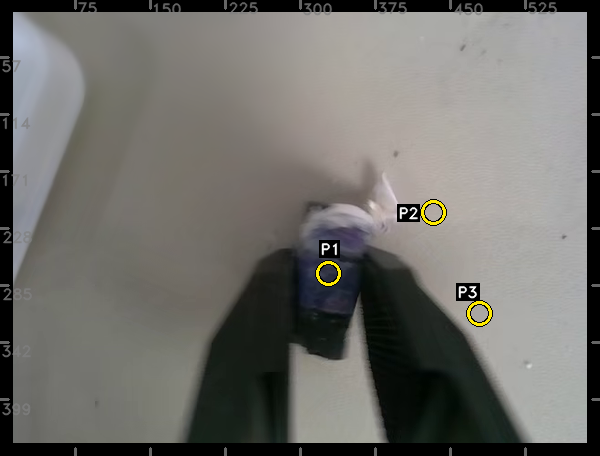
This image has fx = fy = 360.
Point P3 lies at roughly 102 mm from the camera.
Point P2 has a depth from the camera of 100 mm.
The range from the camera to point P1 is 88 mm.
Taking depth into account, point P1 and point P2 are 36 mm apart.
